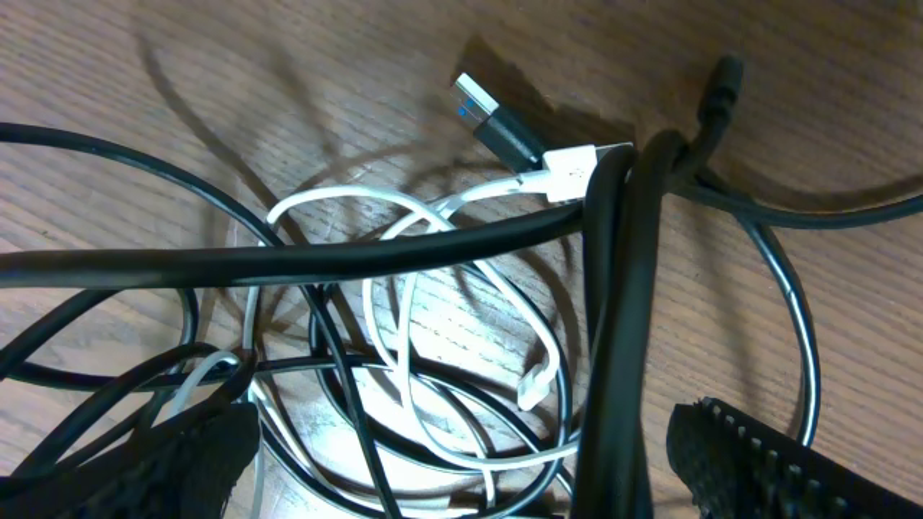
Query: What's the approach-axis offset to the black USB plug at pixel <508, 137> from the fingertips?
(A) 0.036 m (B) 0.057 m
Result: B
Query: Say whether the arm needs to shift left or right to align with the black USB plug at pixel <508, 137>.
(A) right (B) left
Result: A
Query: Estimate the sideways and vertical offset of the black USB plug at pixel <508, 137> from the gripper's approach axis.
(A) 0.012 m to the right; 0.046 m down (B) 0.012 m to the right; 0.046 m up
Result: B
